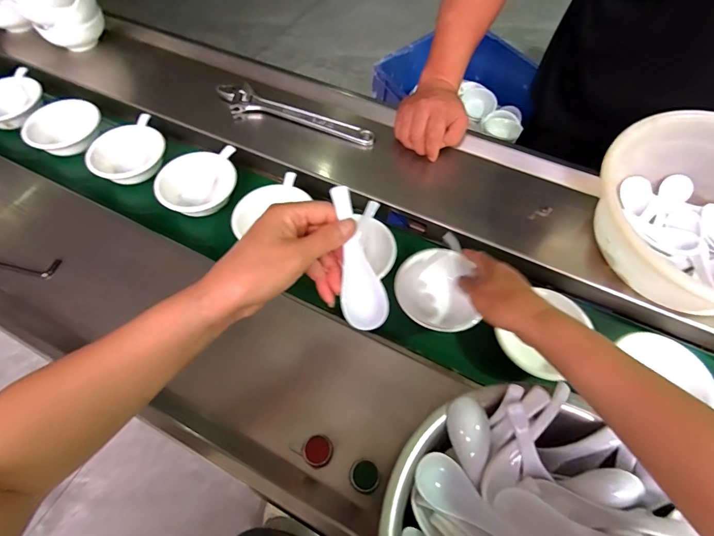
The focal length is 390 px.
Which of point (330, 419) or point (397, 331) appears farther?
point (330, 419)

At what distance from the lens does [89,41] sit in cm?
75.2

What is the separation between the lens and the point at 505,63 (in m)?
1.29

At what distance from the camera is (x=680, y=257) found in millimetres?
498

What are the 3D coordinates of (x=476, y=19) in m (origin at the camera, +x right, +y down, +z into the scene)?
(0.178, -0.369, 0.581)

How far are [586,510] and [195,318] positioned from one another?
1.116 feet

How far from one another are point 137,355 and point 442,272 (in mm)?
375

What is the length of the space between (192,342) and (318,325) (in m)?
0.32

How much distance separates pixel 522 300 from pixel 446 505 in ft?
0.58

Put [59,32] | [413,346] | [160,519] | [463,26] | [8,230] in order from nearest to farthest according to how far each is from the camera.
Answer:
[413,346] → [463,26] → [59,32] → [160,519] → [8,230]

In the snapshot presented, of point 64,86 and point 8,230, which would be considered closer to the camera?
point 64,86

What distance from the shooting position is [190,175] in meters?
0.61

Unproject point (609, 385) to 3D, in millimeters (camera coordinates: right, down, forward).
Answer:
(178, 83, 276)

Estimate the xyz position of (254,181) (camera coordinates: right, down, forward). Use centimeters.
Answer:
(-15.7, -13.2, 59.8)

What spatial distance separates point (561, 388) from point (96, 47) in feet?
3.27

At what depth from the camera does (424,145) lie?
58.4 cm

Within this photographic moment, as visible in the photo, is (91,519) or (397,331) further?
(91,519)

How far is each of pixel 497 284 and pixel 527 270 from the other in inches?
11.18

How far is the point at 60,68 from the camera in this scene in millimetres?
786

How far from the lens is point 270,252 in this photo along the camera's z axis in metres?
0.28

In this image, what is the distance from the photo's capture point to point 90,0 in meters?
0.71

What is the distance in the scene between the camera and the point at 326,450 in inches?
15.61

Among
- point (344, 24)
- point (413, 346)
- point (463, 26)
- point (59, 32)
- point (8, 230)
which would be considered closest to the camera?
point (413, 346)
